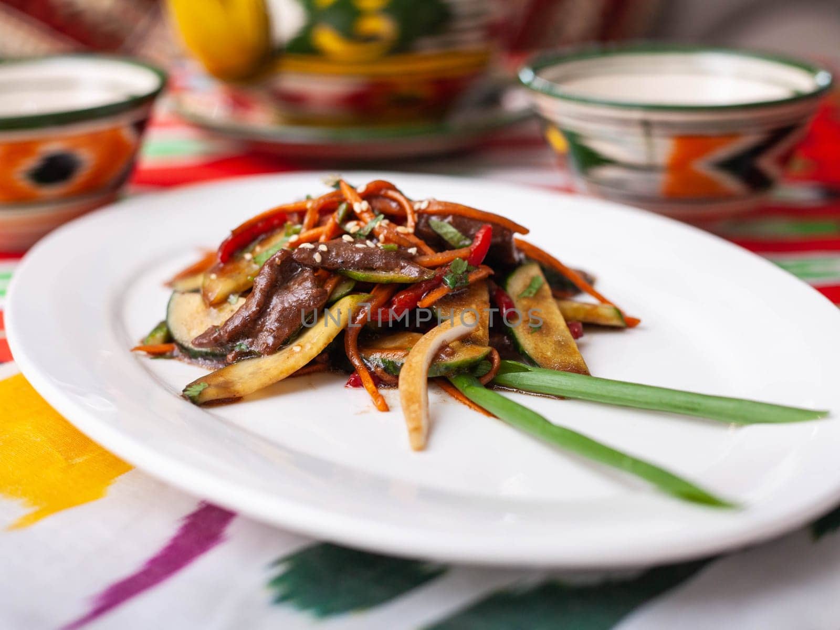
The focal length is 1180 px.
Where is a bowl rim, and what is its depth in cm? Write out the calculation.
Position in the image: (655, 47)
Opposite edges: (519, 70), (831, 77)
Apparent size = √((831 − 519)² + (77 − 70)²) = 312 px
True size ≈ 11.9 cm
Depth = focal length × true size ÷ apparent size = 1180 × 11.9 ÷ 312 = 45.0 cm
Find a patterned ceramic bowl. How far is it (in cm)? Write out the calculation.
Position in the image: (675, 123)
Opposite edges: (539, 113), (804, 130)
Apparent size = √((804 − 539)² + (130 − 113)²) = 266 px
True size ≈ 9.5 cm
Depth = focal length × true size ÷ apparent size = 1180 × 9.5 ÷ 266 = 42.1 cm
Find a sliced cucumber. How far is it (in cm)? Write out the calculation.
Position in the image: (275, 363)
Opposite edges: (196, 403), (369, 297)
Apparent size = √((369 − 196)² + (403 − 297)²) = 203 px
True size ≈ 5.6 cm
Depth = focal length × true size ÷ apparent size = 1180 × 5.6 ÷ 203 = 32.6 cm
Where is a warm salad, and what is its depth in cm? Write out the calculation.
Position in the image: (411, 316)
Opposite edges: (185, 271), (820, 411)
Apparent size = √((820 − 185)² + (411 − 271)²) = 650 px
True size ≈ 19.0 cm
Depth = focal length × true size ÷ apparent size = 1180 × 19.0 ÷ 650 = 34.5 cm
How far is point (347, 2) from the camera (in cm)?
46.0
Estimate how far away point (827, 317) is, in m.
0.338
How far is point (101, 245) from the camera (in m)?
0.391
